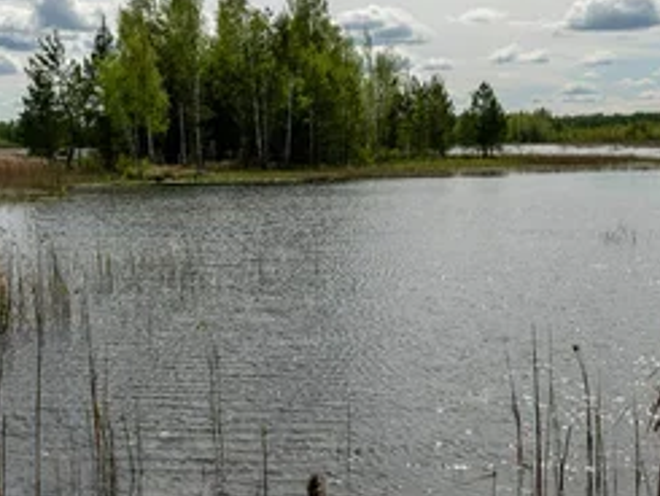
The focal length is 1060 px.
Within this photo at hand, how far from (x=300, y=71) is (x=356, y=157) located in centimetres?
978

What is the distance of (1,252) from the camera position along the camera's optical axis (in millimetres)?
22799

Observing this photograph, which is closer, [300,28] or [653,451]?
[653,451]

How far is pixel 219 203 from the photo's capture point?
43.8 m

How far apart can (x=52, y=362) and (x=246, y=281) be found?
838cm

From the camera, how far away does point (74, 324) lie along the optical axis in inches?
693

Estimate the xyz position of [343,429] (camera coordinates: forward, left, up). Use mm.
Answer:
(12239, -124, -2049)

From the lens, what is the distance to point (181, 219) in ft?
119

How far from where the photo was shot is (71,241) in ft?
94.7

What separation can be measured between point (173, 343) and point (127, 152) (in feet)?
168

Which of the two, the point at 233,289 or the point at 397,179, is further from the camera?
the point at 397,179

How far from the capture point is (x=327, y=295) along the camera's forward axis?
21.7 metres

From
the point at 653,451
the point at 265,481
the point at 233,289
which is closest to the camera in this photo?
the point at 265,481

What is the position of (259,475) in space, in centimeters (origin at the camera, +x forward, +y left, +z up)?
(1044, 70, -221)

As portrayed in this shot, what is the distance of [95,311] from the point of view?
61.8ft

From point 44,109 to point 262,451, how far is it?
56.4 meters

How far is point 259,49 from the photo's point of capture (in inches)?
2727

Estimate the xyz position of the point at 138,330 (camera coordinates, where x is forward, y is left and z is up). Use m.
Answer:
(17.29, 3.16, -1.36)

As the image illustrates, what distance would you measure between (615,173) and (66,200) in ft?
140

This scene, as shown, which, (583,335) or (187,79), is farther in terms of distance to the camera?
(187,79)

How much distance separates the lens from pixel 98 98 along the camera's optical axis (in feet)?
216

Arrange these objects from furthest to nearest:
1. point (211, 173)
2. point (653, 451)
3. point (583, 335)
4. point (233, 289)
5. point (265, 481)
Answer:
point (211, 173)
point (233, 289)
point (583, 335)
point (653, 451)
point (265, 481)

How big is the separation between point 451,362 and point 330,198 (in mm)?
32862
